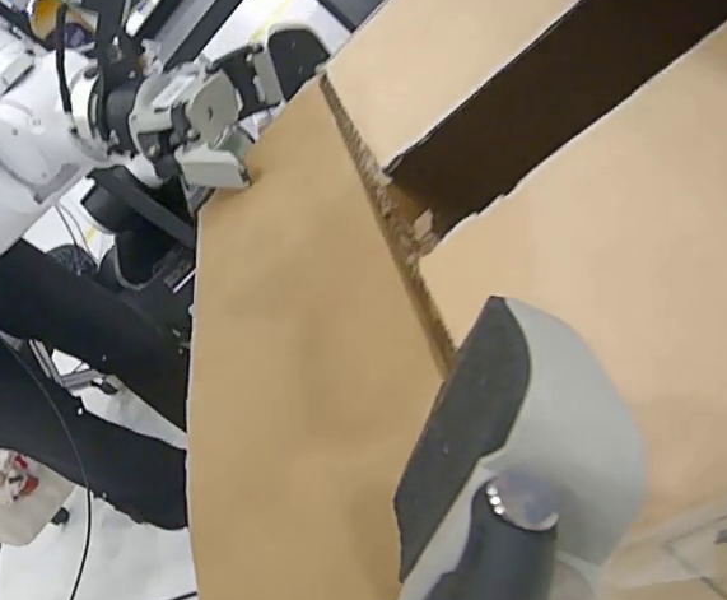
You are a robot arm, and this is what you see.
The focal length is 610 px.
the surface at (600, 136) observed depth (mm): 200
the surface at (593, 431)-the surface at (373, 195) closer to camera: surface at (593, 431)
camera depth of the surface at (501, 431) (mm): 89
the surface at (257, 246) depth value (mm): 303
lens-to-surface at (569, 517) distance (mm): 89
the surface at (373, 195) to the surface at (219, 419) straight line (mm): 114
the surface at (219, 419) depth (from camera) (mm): 245
